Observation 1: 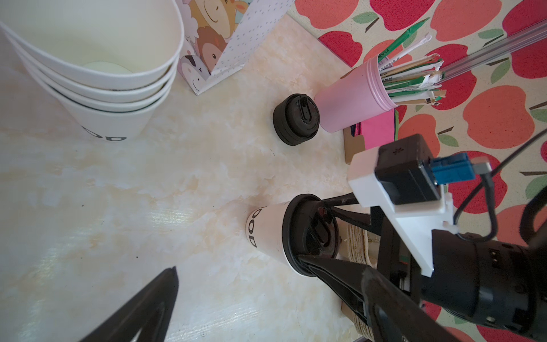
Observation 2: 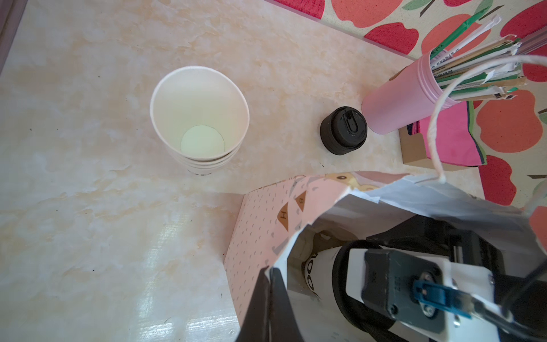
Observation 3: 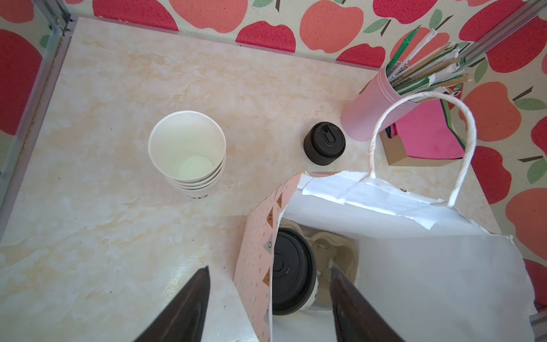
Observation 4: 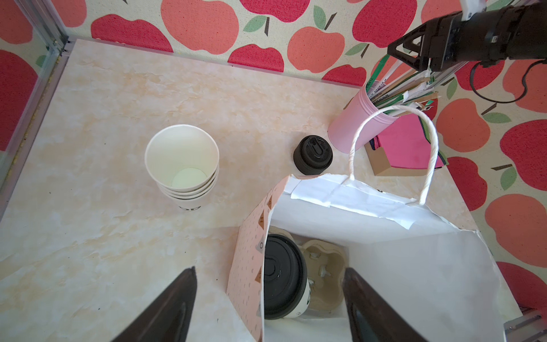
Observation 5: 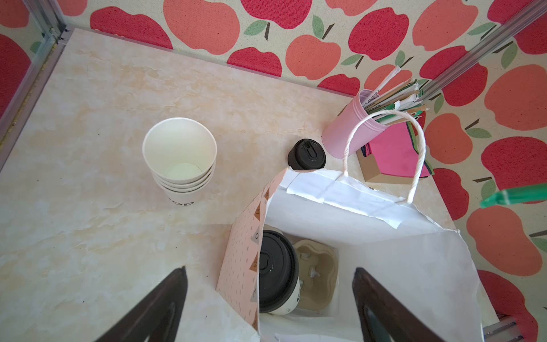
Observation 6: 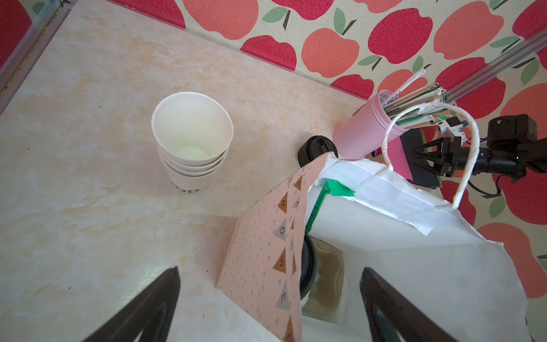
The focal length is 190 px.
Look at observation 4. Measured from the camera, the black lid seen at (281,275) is 21 cm away.
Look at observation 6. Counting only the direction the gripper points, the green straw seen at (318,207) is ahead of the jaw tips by 9 cm.
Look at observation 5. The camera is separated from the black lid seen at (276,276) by 21 cm.
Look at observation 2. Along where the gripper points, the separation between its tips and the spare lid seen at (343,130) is 30 cm.
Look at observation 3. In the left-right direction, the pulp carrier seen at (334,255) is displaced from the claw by 13 cm to the right.
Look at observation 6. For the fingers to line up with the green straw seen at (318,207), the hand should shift 5 cm to the right.
